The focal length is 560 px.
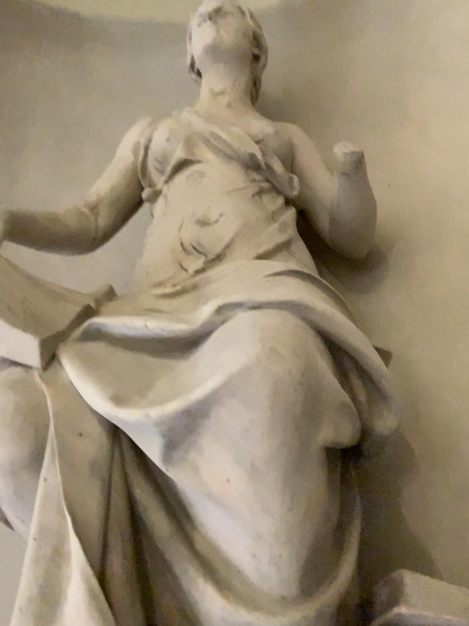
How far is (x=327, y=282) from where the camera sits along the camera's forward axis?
214 cm

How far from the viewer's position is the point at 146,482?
4.22 feet

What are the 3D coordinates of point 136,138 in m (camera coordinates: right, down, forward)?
(-0.41, -0.73, 2.35)

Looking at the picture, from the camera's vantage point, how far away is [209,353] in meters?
1.19

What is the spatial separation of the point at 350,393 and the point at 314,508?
333mm

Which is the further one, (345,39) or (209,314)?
(345,39)

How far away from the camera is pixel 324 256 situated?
2.48 metres

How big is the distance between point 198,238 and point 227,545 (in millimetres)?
1028

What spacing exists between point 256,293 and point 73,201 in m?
1.85

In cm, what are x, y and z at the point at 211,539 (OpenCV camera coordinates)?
(-5, 49, 121)

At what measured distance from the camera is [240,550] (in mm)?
1167

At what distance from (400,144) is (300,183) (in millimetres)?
627

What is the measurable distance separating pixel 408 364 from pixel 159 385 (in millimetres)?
1301

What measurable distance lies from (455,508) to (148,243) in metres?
1.44

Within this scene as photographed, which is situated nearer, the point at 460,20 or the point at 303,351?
the point at 303,351

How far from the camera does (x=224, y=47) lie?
242 centimetres

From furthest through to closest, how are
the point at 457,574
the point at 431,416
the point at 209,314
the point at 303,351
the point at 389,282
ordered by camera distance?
the point at 389,282, the point at 431,416, the point at 457,574, the point at 209,314, the point at 303,351

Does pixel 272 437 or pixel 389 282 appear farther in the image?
pixel 389 282

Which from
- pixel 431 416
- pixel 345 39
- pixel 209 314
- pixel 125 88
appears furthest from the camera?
pixel 125 88

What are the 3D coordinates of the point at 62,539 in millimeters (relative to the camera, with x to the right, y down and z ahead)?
(-357, 471, 1174)

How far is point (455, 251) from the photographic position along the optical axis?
2252mm

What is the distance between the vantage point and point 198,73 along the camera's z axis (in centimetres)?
254

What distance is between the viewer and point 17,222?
1.90 metres
